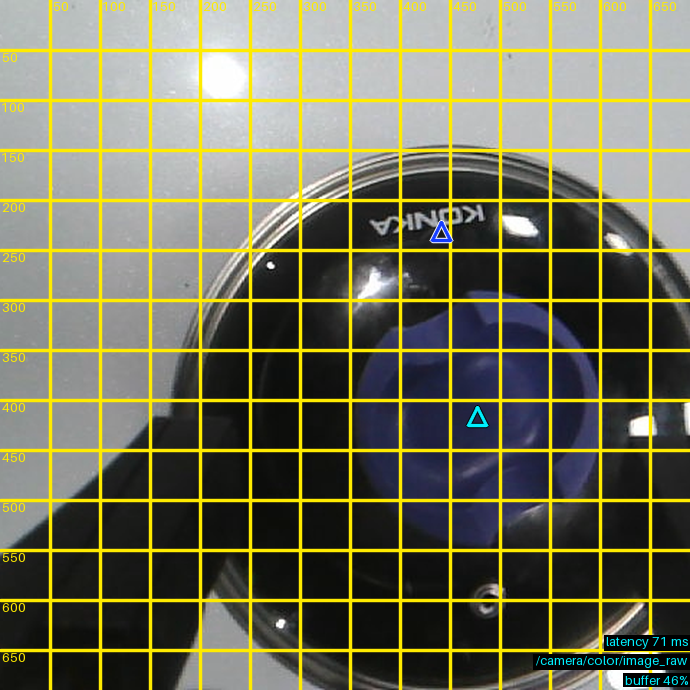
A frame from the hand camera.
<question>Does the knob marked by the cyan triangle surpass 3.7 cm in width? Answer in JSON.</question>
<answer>{"value": true}</answer>
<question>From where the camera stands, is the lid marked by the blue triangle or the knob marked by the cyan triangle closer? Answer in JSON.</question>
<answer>{"value": "knob"}</answer>
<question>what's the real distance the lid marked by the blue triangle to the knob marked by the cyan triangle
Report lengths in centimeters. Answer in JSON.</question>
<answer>{"value_cm": 6.5}</answer>
